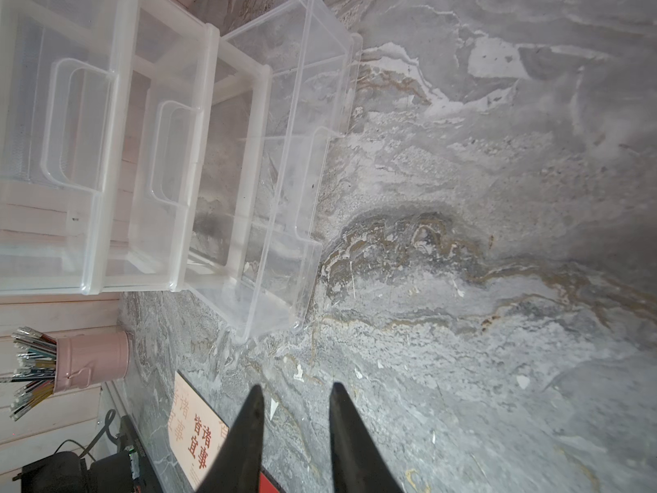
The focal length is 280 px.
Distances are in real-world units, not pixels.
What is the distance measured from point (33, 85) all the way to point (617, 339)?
1.117ft

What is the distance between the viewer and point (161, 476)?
0.396 metres

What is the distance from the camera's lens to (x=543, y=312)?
147mm

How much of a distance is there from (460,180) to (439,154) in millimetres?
21

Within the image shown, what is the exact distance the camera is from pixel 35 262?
6.95 inches

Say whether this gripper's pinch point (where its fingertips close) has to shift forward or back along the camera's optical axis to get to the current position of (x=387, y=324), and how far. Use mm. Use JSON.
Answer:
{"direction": "forward", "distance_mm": 100}

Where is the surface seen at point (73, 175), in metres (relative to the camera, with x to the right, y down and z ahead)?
(-0.187, -0.048, 0.181)

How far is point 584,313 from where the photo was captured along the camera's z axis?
13.9 cm

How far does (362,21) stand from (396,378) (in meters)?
0.254

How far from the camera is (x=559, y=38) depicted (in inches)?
5.93

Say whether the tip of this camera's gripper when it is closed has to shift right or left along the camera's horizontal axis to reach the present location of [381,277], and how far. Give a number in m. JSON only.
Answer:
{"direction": "right", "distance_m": 0.046}

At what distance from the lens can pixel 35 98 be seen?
6.23 inches

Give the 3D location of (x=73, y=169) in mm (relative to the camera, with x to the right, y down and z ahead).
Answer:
(-186, -52, 181)

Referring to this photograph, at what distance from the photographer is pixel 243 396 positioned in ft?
0.940

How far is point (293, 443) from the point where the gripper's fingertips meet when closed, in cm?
18.2

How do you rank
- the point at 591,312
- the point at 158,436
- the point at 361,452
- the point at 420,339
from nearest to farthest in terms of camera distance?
the point at 361,452 → the point at 591,312 → the point at 420,339 → the point at 158,436

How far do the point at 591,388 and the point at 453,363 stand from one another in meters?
0.055

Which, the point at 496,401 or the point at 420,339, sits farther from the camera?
the point at 420,339

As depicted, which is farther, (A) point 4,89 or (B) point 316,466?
(B) point 316,466

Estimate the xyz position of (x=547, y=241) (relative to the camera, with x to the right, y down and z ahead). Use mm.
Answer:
(106, -3, 148)

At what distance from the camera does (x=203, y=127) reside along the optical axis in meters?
0.239

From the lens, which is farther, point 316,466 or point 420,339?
point 316,466

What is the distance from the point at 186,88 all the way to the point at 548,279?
287 millimetres

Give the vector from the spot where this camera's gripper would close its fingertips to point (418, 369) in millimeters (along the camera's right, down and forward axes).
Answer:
(65, 22, 85)

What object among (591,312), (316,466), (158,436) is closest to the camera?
(591,312)

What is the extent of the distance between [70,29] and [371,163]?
22.4 centimetres

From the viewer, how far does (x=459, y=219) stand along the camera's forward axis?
0.173 m
